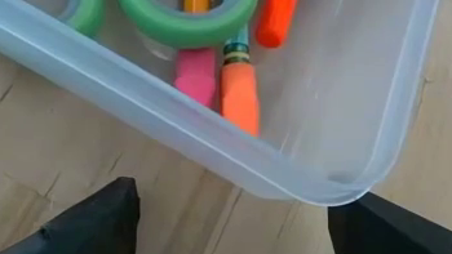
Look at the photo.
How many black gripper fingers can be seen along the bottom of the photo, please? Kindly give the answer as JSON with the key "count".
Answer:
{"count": 2}
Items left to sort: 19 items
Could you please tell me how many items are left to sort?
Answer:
19 items
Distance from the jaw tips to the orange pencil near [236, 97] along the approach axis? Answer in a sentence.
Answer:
The forward distance from the fingertips along the tool axis to the orange pencil near [236, 97] is 1.0 centimeters.
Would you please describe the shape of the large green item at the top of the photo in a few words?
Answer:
A rounded loop
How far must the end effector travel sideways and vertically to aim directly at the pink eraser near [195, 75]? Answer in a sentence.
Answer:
In the wrist camera view, aligning the jaws with the pink eraser near [195, 75] takes a move of 1.2 centimeters left and 3.0 centimeters up.
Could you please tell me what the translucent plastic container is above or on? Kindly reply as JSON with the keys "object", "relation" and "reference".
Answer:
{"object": "translucent plastic container", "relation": "on", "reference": "wooden surface"}
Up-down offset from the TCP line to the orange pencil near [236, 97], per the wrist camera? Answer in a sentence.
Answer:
Seen from the wrist camera, the orange pencil near [236, 97] sits off the gripper axis vertically, at 2.5 centimeters up.
